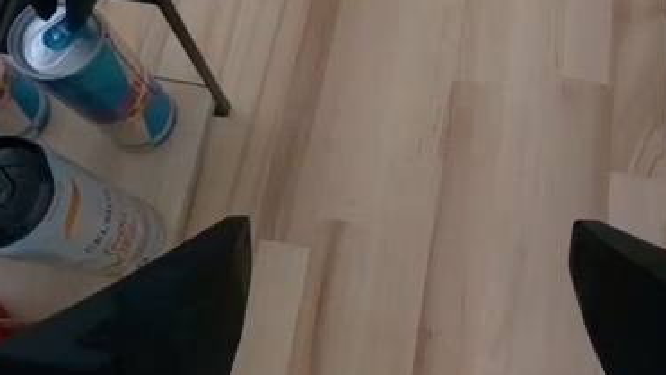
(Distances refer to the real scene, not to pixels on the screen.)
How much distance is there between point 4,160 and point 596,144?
426mm

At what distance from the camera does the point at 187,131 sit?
1.472 feet

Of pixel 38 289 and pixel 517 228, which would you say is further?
pixel 517 228

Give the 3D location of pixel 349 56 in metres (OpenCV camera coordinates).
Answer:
(0.015, -0.116, 0.508)

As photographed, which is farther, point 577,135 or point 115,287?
point 577,135

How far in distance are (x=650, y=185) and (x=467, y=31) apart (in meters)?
0.205

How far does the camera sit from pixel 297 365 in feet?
1.470

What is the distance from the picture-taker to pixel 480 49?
0.503 m

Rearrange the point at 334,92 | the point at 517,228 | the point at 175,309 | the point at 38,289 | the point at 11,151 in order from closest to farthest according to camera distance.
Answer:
the point at 175,309, the point at 11,151, the point at 38,289, the point at 517,228, the point at 334,92

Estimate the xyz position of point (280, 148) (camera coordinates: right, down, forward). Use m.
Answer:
(-0.043, -0.034, 0.490)

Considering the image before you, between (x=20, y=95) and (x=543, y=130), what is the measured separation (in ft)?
1.319

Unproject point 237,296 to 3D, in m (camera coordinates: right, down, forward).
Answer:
(-0.015, 0.018, 0.097)

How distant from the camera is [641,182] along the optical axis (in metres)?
0.467

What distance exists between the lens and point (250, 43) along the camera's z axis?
1.689 ft

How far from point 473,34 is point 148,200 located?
30.6 centimetres

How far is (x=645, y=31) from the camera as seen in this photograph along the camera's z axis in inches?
19.69

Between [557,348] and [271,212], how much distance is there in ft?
0.808

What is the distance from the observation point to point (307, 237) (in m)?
0.471

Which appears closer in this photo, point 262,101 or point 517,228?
point 517,228

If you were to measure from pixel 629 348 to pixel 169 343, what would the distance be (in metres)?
0.067

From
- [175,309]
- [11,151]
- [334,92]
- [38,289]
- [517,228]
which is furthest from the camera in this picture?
[334,92]

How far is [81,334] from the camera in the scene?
0.064 m

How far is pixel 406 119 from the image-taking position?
19.33 inches
